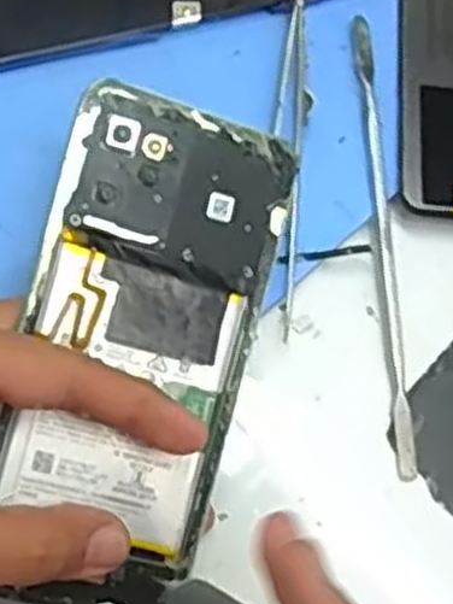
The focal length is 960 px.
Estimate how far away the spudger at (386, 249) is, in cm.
34.4
